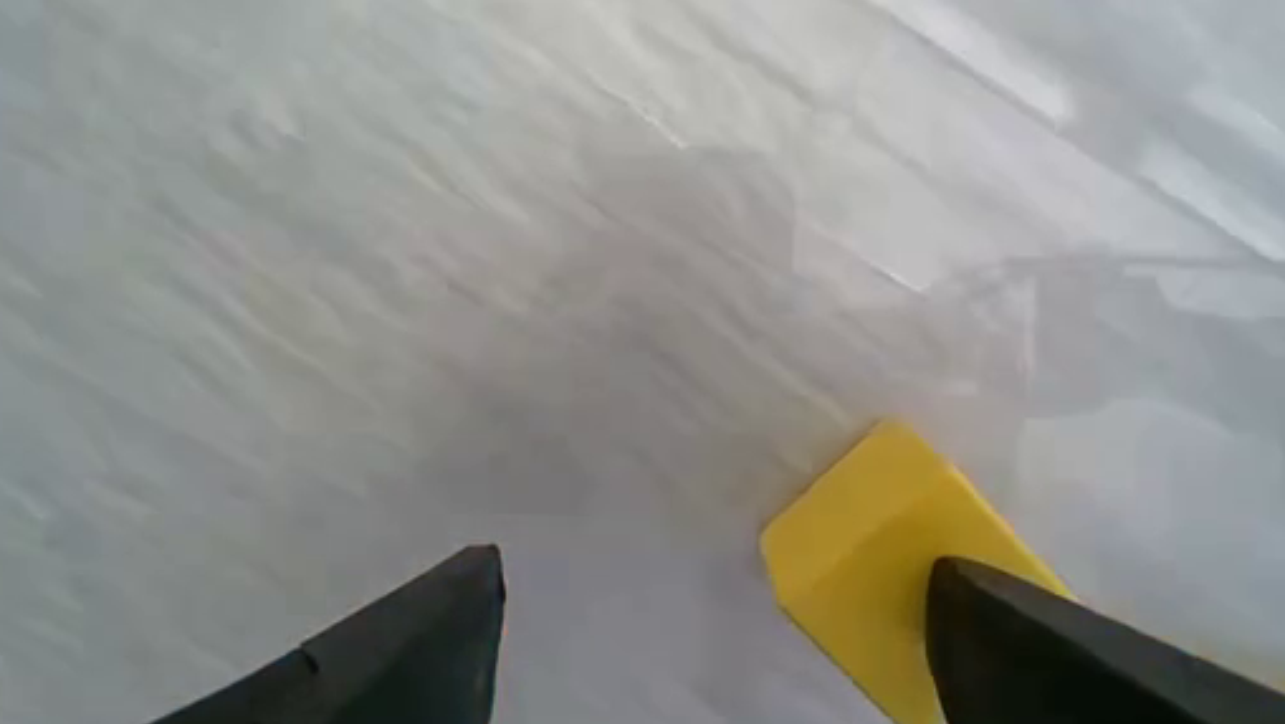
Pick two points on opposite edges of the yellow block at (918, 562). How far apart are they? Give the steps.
Actual size ≈ 2.8 cm
Edges: (828, 653), (982, 499)
Size in pixels = √((982 − 828)² + (653 − 499)²) = 218 px
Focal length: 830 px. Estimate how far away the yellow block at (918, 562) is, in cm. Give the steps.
Depth = focal length × actual size ÷ size in pixels = 830 × 2.8 ÷ 218 = 10.7 cm
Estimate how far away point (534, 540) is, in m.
0.139
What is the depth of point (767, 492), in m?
0.135
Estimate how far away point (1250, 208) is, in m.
0.121
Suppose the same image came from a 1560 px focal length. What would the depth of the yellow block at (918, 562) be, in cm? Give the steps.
Depth = focal length × actual size ÷ size in pixels = 1560 × 2.8 ÷ 218 = 20.0 cm
